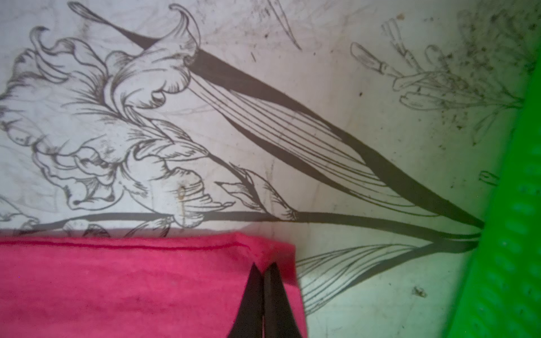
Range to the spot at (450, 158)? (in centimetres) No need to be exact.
9 cm
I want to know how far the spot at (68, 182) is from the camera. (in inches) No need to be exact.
4 in
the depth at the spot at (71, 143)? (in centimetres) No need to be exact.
9 cm
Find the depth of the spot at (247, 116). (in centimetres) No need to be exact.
9 cm
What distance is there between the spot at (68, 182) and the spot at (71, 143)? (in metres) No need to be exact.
0.02 m
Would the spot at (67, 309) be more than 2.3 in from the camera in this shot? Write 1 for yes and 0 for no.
1
